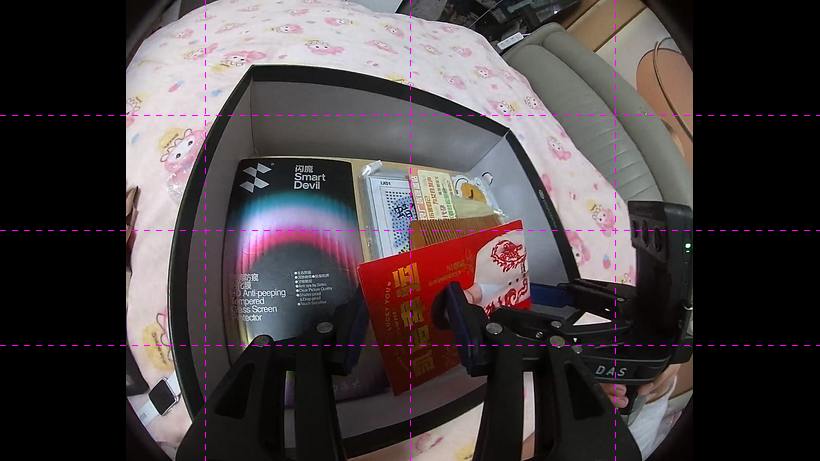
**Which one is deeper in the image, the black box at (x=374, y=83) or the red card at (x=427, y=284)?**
The black box

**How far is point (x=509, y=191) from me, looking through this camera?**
9.8 in

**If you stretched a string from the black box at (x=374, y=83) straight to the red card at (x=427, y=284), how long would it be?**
6.5 in

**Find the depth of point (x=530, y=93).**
21.6 in

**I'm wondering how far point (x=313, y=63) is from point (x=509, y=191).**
14.3 in

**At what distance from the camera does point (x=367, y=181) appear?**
7.4 in

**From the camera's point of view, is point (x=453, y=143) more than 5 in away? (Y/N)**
Y

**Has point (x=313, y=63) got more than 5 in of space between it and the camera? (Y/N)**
Y

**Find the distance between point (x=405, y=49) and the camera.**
17.2 in

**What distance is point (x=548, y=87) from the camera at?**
26.7 in

